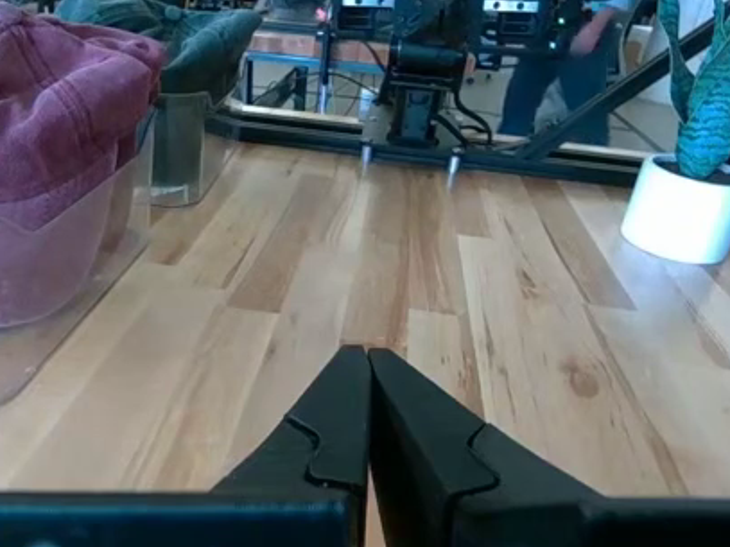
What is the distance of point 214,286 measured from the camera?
17.13 inches

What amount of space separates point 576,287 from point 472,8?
0.269 m

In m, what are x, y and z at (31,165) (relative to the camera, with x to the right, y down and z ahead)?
(-0.216, -0.070, 0.360)

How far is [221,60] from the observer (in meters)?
0.642

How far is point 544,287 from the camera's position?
19.00 inches

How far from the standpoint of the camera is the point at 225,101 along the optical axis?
65.7 cm

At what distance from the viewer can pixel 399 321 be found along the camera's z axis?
16.51 inches

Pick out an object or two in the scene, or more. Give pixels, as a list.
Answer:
- clear plastic stand [15,291]

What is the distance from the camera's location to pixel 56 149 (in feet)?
1.199

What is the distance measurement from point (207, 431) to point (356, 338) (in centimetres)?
12.5

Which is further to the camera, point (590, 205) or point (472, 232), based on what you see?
point (590, 205)

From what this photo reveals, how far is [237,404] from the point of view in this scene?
330mm

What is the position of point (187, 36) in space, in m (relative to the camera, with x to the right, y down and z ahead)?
(-0.208, -0.277, 0.666)

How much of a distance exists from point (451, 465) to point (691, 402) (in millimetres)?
369

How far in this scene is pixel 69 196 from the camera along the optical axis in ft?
1.256

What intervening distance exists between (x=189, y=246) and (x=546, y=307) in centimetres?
29.3

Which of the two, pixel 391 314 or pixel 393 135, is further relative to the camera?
pixel 393 135

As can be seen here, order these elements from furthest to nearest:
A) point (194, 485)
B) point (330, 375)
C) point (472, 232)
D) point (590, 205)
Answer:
point (590, 205)
point (472, 232)
point (194, 485)
point (330, 375)
